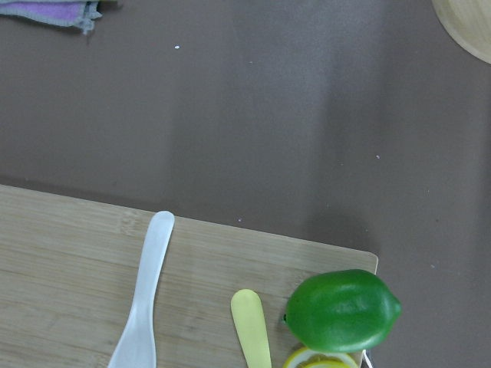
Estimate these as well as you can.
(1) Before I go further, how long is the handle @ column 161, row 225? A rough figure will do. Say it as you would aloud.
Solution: Seven centimetres
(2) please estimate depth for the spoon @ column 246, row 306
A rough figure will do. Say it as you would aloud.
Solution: Twenty-five centimetres
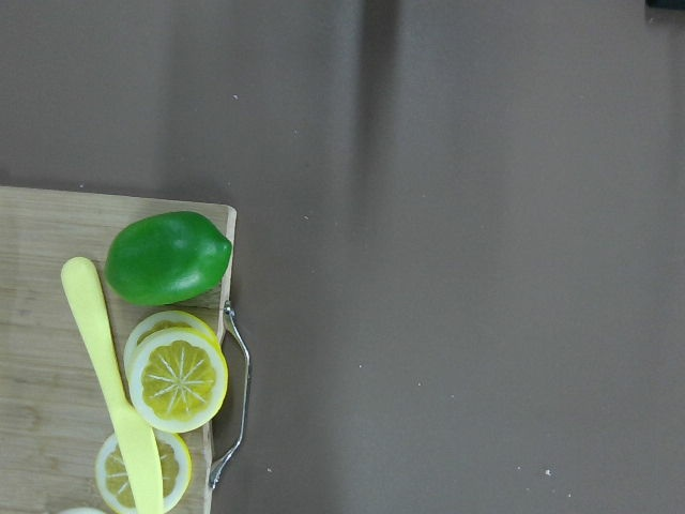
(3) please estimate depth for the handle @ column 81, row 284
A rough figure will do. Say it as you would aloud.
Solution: Thirty centimetres
